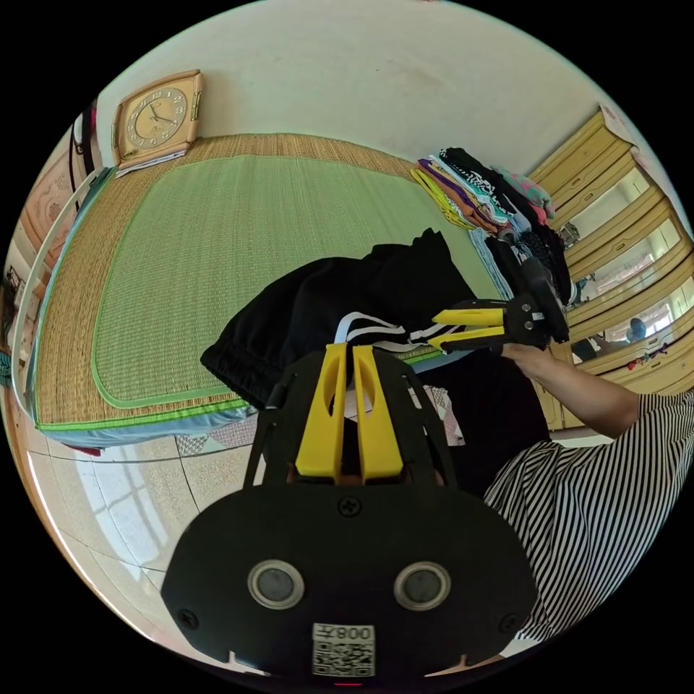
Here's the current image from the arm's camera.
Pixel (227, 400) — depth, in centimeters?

27.9

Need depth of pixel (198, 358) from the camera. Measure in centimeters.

28.0

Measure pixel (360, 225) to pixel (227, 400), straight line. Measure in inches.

21.1

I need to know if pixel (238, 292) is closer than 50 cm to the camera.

Yes

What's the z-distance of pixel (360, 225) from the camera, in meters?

0.504

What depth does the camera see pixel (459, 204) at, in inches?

26.2

